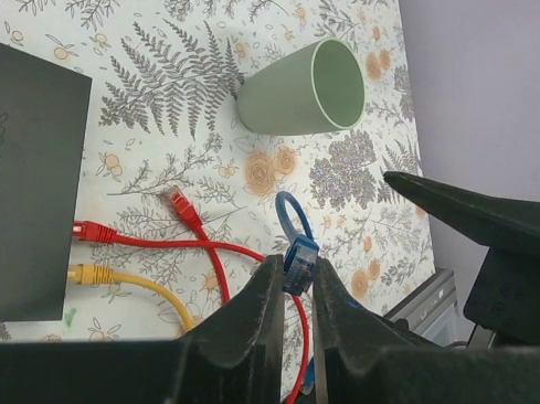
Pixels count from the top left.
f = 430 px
1. If the red plug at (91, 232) were exchanged with the green cup, would the red plug have to travel rightward in the camera's view?
Yes
2. Scanning the photo from its right edge to its left, does the centre come before or after the red plug?
Before
3. In a y-up frame laid over the photo, is the y component of the offset vector from the red plug toward the green cup positive or negative?
Positive
